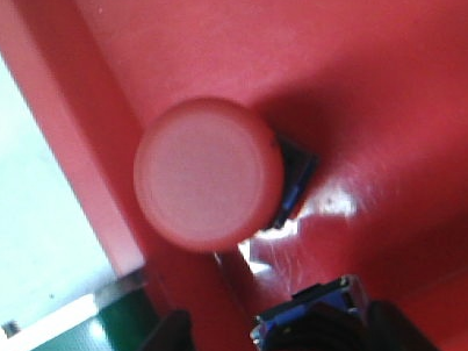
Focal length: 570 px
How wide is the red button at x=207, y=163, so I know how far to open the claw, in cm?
Approximately 3.7 cm.
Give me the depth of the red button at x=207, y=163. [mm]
The depth is 141 mm.
